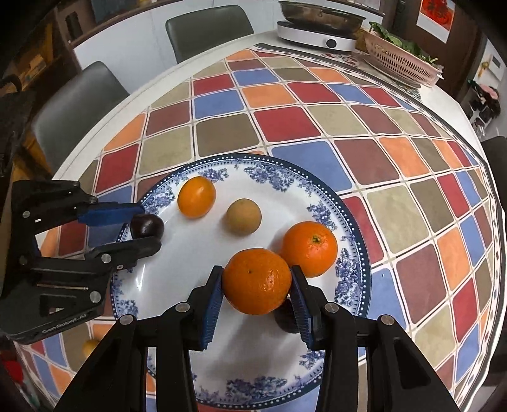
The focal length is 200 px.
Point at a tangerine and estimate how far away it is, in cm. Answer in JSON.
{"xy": [198, 193], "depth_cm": 14.8}
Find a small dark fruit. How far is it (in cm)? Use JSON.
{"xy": [145, 225], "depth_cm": 13.4}
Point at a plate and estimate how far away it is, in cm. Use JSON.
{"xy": [254, 365], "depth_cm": 11.4}
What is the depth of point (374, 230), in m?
0.159
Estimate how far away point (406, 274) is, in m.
0.139
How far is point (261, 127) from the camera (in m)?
0.217
